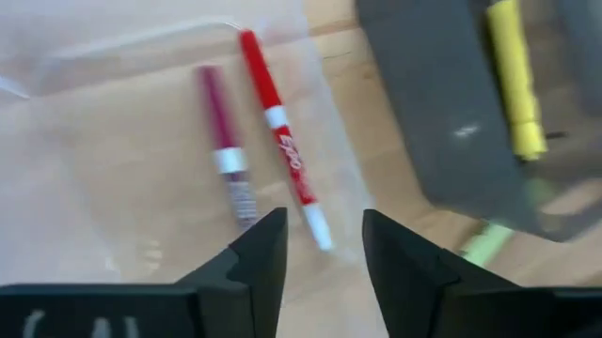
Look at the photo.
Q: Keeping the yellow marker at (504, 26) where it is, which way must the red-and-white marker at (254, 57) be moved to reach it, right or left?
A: right
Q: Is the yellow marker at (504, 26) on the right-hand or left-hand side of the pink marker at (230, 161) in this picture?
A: right
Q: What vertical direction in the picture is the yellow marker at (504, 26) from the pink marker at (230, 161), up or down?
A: up
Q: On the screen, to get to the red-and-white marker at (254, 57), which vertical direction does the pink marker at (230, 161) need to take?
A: up
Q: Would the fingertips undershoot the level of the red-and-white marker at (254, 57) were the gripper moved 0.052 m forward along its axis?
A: yep
